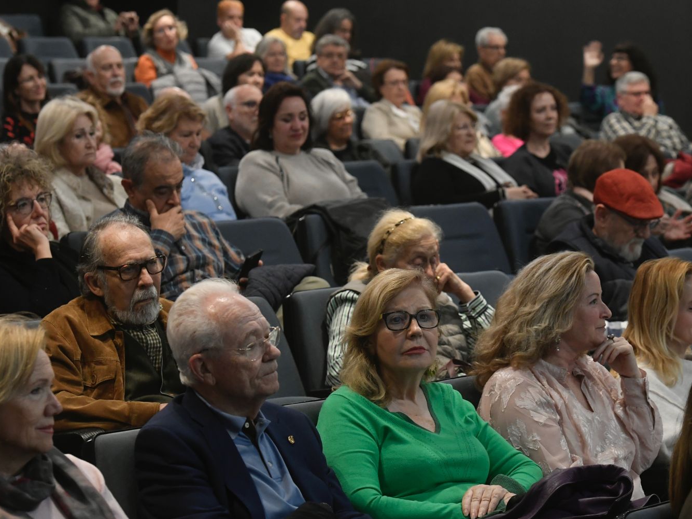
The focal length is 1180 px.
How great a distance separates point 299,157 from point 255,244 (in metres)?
0.93

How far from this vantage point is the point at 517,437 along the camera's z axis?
277 cm

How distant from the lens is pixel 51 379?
6.71 ft

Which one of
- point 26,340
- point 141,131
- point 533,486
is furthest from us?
point 141,131

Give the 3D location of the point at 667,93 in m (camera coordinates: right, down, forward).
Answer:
(2.55, -1.32, 9.27)

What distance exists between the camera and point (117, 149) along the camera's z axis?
562cm

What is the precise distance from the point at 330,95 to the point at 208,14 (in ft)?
17.7

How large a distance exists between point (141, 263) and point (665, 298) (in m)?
1.36

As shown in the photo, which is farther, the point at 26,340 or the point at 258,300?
the point at 258,300

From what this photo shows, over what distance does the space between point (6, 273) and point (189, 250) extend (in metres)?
0.56

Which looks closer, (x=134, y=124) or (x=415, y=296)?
(x=415, y=296)

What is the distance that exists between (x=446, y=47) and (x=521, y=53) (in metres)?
1.72

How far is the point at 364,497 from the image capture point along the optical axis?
251 cm

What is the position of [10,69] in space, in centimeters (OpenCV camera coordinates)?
(-152, -86, 544)

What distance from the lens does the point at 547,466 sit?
108 inches

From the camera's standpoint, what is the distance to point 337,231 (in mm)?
4357

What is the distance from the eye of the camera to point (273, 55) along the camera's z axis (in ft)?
25.0

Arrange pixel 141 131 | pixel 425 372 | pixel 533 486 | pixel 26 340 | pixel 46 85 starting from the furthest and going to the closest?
pixel 46 85 > pixel 141 131 > pixel 425 372 > pixel 533 486 > pixel 26 340

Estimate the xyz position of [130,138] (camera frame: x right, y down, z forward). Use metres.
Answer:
(-1.09, -0.61, 6.05)

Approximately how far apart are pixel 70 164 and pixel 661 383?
2.30m

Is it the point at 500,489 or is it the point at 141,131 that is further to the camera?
the point at 141,131

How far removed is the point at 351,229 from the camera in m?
4.32

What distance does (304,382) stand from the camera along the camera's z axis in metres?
3.33
